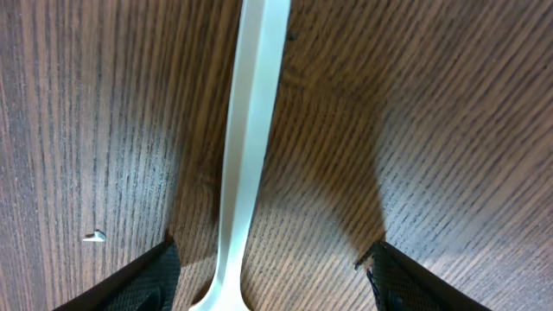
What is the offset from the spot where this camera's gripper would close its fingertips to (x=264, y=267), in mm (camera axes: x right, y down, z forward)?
(-4, 8, 9)

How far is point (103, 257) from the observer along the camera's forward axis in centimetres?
10.5

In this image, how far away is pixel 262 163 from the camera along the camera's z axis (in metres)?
0.082

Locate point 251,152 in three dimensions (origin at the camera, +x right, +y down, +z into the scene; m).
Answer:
(-0.008, -0.001, 0.080)

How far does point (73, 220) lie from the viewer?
0.097 meters

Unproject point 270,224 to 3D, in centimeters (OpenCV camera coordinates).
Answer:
(-0.2, 2.3, 9.5)

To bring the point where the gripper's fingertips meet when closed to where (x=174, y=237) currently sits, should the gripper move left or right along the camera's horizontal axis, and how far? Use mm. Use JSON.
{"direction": "left", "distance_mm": 36}

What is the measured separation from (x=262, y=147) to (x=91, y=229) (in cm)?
7.0

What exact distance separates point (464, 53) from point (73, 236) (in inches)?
5.33

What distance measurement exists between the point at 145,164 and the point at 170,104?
2.2cm

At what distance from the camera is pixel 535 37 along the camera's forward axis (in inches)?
2.63

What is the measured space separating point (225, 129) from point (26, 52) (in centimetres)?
5.4

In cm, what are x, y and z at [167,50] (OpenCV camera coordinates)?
(-2.8, -2.7, 7.0)

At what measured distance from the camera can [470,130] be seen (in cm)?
7.8

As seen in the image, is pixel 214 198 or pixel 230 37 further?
pixel 214 198

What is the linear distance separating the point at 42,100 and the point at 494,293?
0.168m

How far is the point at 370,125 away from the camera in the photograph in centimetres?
7.7

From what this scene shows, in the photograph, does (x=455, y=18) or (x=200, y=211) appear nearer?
(x=455, y=18)

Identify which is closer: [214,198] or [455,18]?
[455,18]

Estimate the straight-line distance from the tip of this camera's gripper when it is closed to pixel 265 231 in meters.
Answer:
0.009

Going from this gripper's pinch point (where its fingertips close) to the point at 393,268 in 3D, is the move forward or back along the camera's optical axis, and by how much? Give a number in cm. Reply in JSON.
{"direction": "back", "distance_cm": 1.8}

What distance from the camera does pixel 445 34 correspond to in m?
0.067

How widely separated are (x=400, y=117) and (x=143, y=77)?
0.230 ft

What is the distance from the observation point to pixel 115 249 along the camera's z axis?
0.336 feet

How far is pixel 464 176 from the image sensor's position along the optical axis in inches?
3.33
